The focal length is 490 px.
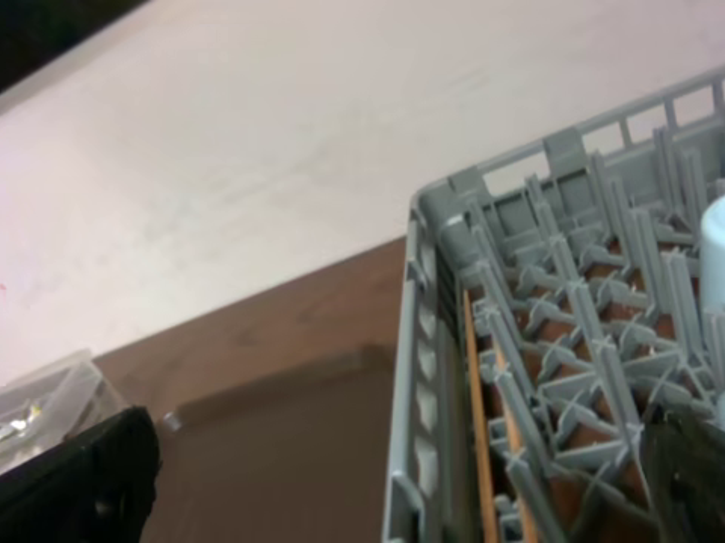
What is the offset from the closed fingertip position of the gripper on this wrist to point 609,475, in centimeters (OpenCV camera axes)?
(12.9, 7.7, 16.3)

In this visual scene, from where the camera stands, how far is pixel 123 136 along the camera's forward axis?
2.004 ft

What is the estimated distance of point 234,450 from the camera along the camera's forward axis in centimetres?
45.3

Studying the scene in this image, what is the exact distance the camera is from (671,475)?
3.18 inches

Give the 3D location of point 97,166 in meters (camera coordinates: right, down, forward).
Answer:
(-0.336, -0.133, 0.636)

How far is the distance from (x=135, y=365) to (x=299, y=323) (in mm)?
287

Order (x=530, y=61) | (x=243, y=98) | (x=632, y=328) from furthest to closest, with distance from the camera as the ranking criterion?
(x=243, y=98) > (x=530, y=61) > (x=632, y=328)

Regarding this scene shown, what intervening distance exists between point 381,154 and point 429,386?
1.163ft

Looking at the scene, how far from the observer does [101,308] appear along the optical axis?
2.497 ft

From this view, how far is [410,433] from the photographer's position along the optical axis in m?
0.244

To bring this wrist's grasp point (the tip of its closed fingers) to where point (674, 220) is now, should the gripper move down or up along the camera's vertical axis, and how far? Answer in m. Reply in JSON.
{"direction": "up", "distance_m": 0.077}

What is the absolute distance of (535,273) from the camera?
1.409 ft

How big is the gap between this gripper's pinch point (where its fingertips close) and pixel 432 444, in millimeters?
187

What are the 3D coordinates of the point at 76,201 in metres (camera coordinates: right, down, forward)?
(-0.379, -0.093, 0.667)

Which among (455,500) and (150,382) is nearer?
(455,500)

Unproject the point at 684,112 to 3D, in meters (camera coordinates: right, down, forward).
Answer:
(0.294, -0.145, 0.428)

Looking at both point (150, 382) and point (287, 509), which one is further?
point (150, 382)

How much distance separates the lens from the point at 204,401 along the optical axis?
522 mm

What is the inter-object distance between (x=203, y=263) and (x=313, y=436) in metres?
0.365

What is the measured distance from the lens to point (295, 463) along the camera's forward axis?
40.3 cm

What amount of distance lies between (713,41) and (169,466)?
69.7cm

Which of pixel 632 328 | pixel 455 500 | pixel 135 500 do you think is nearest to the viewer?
pixel 135 500

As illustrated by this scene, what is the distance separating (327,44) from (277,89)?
0.251 ft

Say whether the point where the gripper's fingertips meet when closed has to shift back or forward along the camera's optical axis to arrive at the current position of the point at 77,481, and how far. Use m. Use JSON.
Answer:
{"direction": "back", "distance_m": 0.018}

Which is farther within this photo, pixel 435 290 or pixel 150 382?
pixel 150 382

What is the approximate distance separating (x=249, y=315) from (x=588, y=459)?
482 millimetres

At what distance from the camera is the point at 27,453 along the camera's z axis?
0.466 meters
